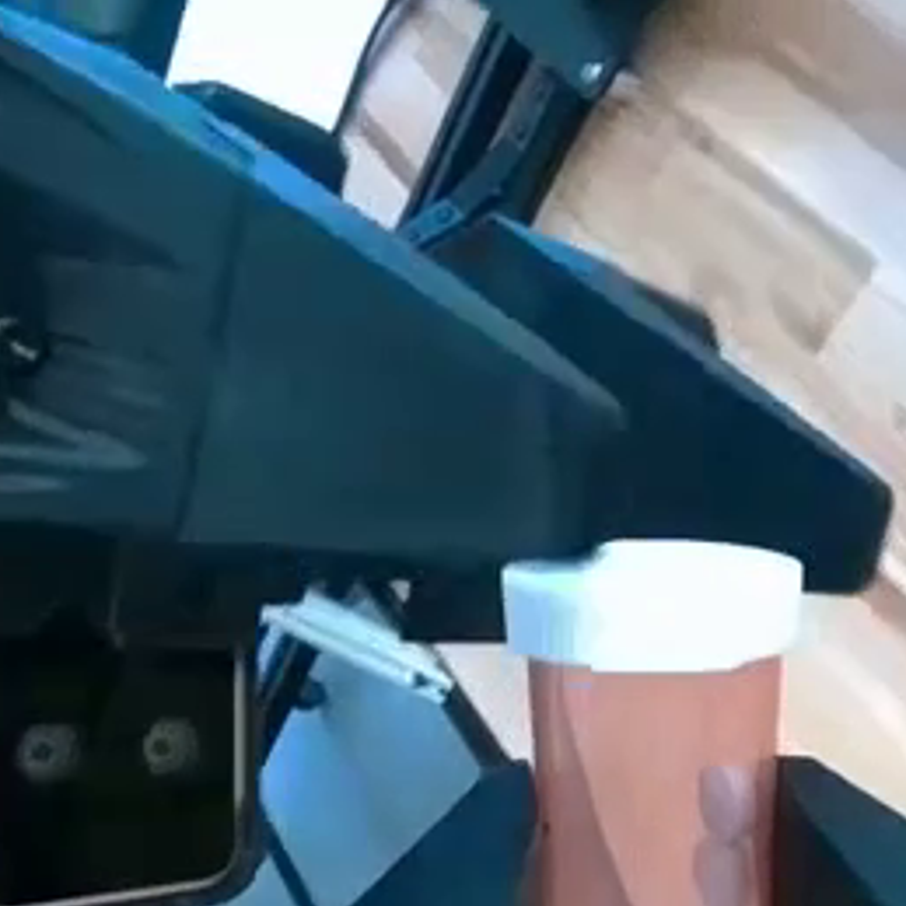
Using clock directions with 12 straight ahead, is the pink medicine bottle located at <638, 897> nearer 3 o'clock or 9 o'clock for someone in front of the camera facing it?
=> 9 o'clock
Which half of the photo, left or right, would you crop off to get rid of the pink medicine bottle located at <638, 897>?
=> right
